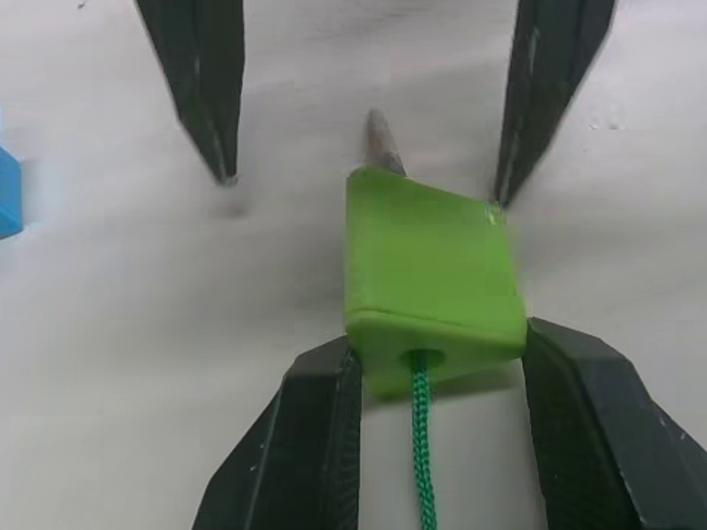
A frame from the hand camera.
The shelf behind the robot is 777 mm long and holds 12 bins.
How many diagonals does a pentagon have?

Five diagonals

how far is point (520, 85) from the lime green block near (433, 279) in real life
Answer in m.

Roughly 0.047 m.

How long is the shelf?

The shelf is 777 mm long.

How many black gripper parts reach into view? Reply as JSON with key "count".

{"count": 4}

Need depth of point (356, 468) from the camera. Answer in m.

Roughly 0.080 m.

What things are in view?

A green block with a green string through it, part of a blue object, and black gripper parts are seen over a pale surface.

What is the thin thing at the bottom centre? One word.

String

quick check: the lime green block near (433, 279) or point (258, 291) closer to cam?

The lime green block near (433, 279).

